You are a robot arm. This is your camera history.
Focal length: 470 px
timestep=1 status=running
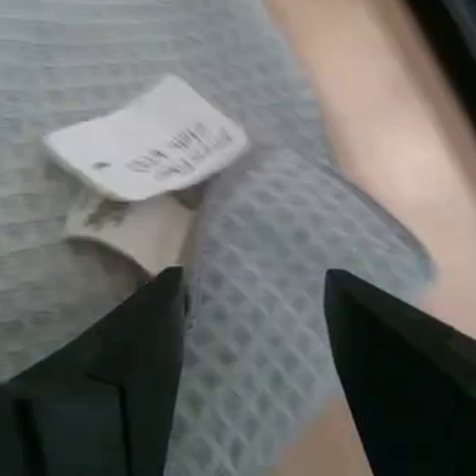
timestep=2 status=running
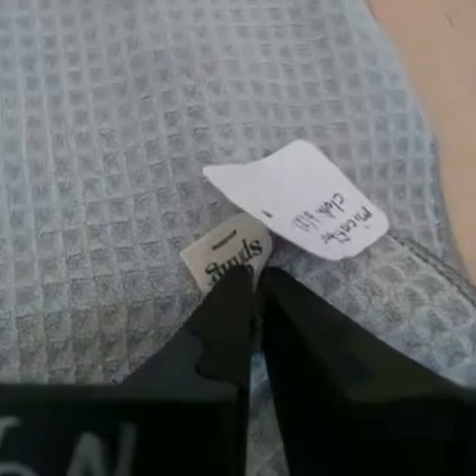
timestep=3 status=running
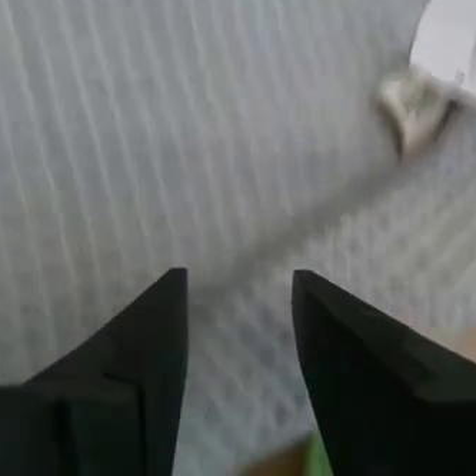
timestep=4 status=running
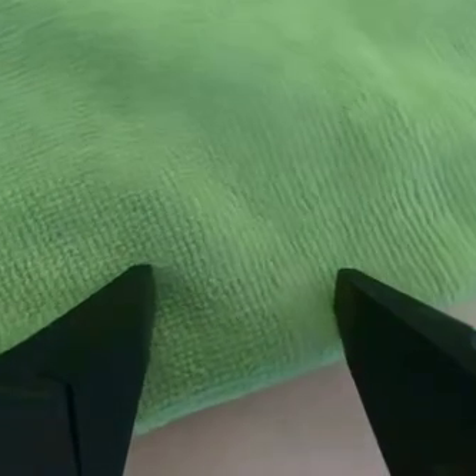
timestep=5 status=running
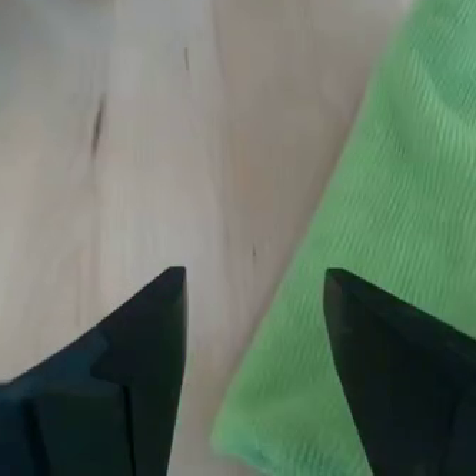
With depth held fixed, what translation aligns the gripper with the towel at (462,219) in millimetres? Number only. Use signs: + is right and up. [+77, +0]
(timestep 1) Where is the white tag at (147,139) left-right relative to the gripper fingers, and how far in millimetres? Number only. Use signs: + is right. -27
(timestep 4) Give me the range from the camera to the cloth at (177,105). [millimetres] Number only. 120
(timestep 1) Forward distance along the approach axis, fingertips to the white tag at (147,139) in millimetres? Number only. 43
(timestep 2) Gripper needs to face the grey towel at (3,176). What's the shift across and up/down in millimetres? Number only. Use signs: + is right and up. [-64, +22]
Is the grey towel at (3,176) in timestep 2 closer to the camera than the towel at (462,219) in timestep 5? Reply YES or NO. YES.
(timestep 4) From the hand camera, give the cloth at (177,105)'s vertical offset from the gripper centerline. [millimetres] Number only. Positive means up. +41
